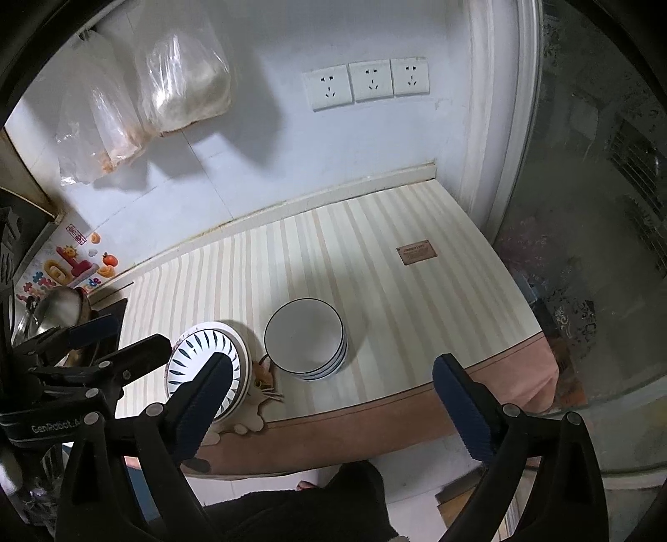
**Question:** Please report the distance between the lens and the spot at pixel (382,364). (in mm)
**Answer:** 395 mm

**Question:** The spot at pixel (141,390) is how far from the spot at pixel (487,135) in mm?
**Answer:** 925 mm

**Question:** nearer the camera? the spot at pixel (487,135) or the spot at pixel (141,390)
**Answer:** the spot at pixel (487,135)

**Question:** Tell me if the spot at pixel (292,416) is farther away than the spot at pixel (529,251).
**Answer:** no

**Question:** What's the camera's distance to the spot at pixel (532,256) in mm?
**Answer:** 457 mm

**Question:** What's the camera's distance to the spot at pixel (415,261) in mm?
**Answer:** 485 mm

